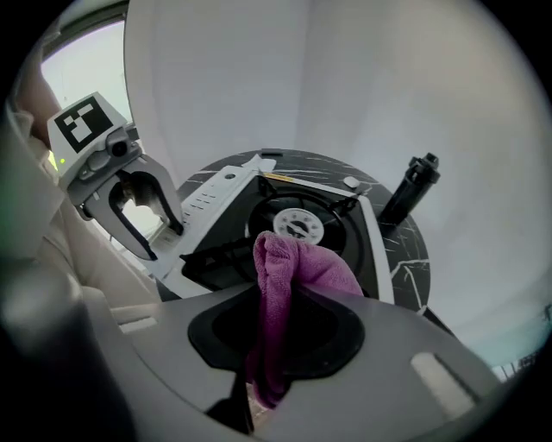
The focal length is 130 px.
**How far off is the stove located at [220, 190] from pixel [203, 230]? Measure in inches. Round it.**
4 inches.

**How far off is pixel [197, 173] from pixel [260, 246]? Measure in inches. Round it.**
18 inches.

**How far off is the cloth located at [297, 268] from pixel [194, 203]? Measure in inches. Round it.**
7 inches.

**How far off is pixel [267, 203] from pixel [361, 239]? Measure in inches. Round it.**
6 inches.

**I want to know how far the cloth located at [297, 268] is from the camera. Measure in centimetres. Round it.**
10 centimetres.

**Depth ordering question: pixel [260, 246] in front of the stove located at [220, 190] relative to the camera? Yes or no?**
Yes.

